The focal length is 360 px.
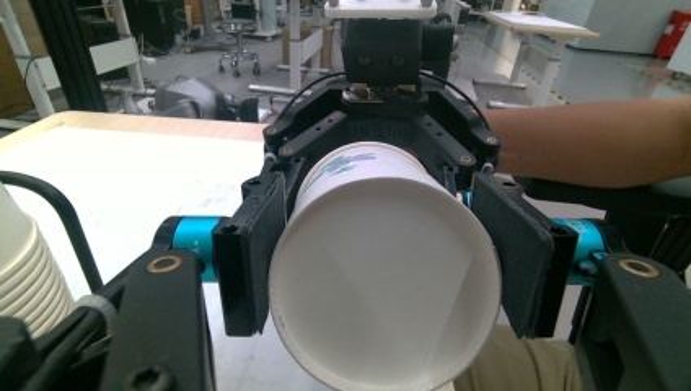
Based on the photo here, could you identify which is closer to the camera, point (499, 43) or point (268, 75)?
point (268, 75)

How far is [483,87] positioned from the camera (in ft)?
10.624

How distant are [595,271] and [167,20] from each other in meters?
4.213

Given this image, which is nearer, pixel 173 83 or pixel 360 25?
pixel 360 25

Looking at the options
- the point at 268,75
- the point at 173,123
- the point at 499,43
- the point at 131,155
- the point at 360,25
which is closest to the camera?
the point at 360,25

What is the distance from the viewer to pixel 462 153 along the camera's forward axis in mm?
169

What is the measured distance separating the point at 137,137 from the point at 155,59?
3.270m

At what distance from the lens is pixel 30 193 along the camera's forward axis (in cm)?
37.3

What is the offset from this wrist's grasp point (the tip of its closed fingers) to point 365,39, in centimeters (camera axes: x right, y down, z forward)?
(0.1, -8.7, 6.7)

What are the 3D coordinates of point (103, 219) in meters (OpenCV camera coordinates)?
(-0.239, 0.023, 0.346)

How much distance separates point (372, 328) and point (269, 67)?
3522 millimetres

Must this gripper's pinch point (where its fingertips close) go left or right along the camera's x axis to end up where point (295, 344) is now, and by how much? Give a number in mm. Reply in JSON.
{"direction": "left", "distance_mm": 21}

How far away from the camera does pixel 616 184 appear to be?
0.330 m

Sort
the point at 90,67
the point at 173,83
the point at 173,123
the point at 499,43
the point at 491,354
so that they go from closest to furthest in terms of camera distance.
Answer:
the point at 491,354 → the point at 173,123 → the point at 90,67 → the point at 173,83 → the point at 499,43

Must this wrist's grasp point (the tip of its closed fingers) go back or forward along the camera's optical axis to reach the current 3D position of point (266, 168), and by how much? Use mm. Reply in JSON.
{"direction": "forward", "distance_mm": 69}

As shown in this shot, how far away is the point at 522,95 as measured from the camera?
3.119 m

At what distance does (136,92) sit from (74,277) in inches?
100.52

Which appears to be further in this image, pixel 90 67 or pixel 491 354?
pixel 90 67

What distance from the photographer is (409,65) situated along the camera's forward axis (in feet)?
0.615

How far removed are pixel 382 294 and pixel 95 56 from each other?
2562mm

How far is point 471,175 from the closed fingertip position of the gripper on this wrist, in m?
0.073

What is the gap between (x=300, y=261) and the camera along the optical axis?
81mm

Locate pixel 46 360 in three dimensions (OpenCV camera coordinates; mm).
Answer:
(-46, 26, 54)

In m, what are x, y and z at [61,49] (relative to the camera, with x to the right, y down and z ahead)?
(-0.888, -0.455, 1.094)

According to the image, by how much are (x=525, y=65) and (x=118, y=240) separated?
3.770m

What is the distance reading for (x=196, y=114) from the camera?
184.1cm

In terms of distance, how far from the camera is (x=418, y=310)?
83 millimetres
